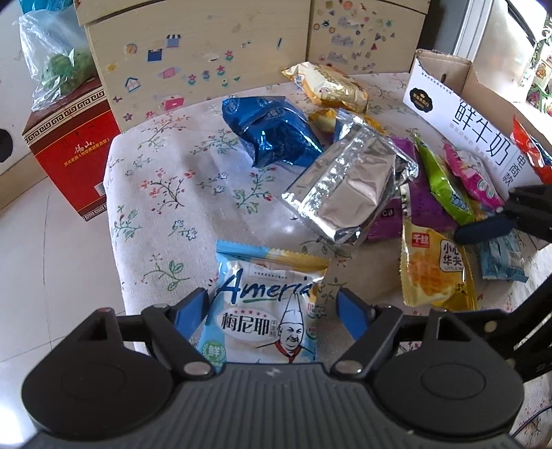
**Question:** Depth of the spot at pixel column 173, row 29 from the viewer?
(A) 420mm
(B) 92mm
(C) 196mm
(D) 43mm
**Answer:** C

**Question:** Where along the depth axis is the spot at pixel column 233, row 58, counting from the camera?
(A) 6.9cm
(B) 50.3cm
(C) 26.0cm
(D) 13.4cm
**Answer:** C

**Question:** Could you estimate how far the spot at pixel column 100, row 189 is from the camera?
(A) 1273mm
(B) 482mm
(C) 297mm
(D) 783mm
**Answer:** B

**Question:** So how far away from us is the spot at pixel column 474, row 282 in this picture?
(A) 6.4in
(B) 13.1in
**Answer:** A

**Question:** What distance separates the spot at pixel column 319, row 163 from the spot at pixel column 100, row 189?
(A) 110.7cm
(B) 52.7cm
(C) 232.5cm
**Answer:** B

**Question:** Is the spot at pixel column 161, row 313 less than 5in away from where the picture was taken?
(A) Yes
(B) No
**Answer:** A

